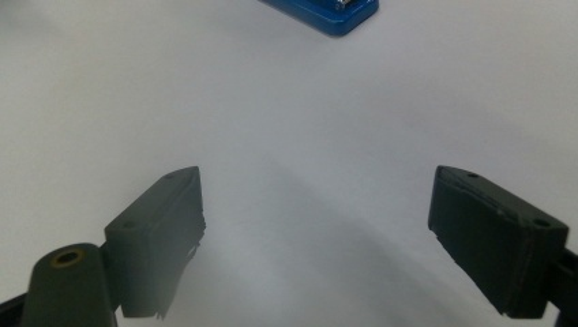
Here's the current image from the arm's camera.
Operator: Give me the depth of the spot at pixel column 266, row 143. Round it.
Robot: about 0.17 m
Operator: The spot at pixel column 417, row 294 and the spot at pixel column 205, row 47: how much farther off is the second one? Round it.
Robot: about 0.09 m
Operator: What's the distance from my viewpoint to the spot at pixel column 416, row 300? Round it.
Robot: about 0.12 m
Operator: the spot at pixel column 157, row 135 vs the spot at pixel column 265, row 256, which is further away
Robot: the spot at pixel column 157, row 135
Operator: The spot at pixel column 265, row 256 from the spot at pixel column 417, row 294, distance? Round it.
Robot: about 0.07 m
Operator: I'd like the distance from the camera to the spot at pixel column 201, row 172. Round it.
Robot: about 0.16 m
